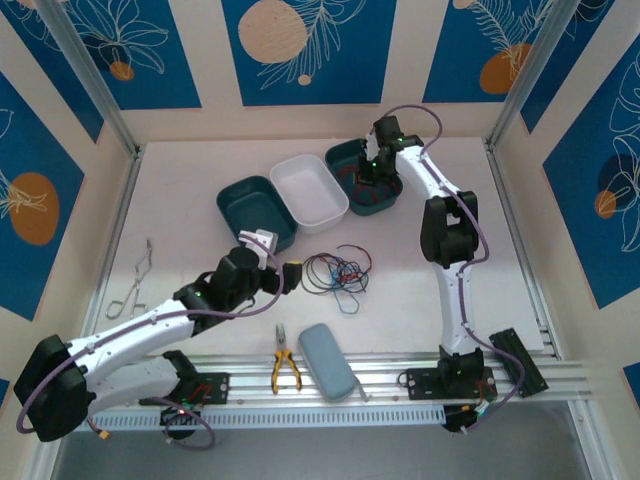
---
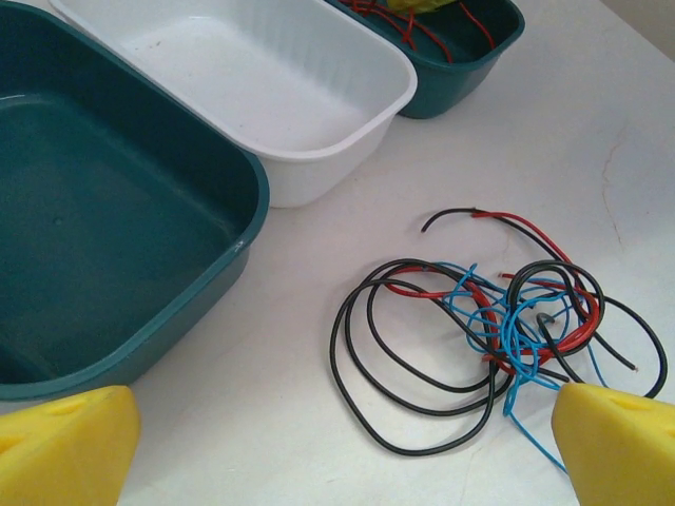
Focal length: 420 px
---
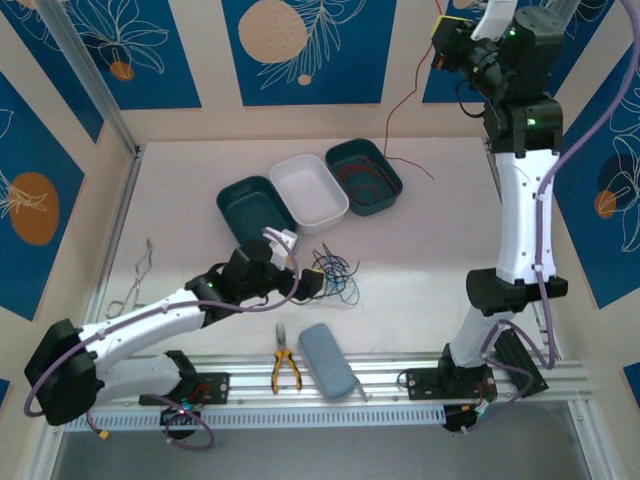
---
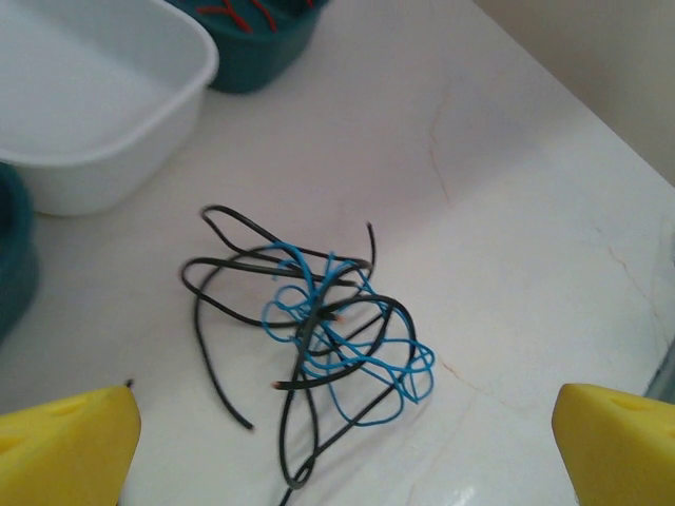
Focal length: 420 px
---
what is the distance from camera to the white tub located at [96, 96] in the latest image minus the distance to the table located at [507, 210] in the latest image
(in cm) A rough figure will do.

Depth difference is -9 centimeters.

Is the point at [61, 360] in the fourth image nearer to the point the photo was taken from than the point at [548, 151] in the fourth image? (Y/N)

Y

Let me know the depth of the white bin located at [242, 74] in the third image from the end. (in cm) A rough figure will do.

Approximately 35 centimeters.

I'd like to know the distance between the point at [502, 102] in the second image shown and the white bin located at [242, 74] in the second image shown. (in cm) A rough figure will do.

roughly 25 centimeters

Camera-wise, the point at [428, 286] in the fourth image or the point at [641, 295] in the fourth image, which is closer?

Should be the point at [428, 286] in the fourth image.

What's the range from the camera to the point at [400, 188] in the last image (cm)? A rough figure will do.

Roughly 35 centimeters from the viewpoint.

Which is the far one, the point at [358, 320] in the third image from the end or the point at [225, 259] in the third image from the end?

The point at [358, 320] in the third image from the end is the farther one.

